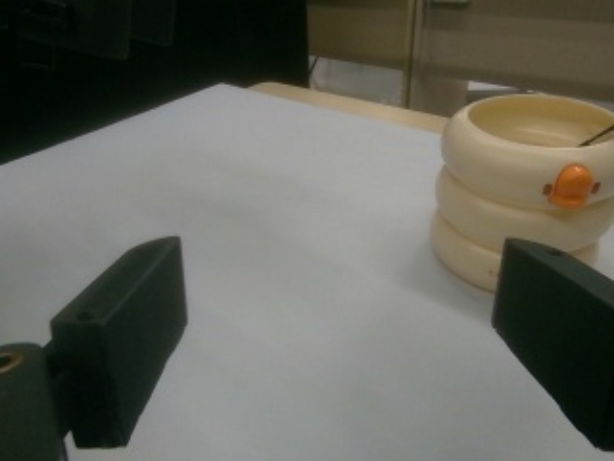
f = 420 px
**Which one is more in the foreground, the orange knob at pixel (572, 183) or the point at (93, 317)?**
the point at (93, 317)

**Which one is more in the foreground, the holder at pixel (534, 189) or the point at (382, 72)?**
the holder at pixel (534, 189)

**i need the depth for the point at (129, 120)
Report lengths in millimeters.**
approximately 537 millimeters

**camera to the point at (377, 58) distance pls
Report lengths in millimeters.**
approximately 1446 millimeters

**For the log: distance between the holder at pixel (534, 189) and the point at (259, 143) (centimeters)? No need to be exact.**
approximately 31 centimeters

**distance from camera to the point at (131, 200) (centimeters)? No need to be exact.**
approximately 38 centimeters

